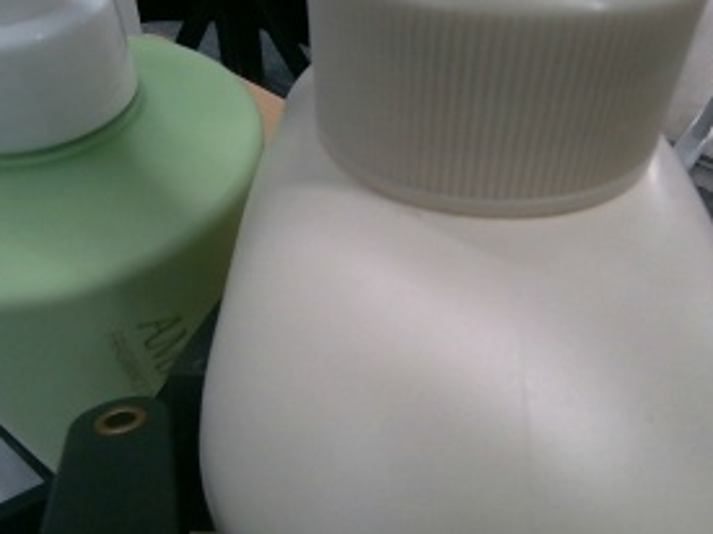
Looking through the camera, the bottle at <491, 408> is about 58 millimeters away.
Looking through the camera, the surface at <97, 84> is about 94 millimeters away.
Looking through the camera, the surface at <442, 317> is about 64 millimeters away.
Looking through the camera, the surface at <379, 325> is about 64 millimeters away.
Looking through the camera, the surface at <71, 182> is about 96 millimeters away.
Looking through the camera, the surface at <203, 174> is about 104 millimeters away.
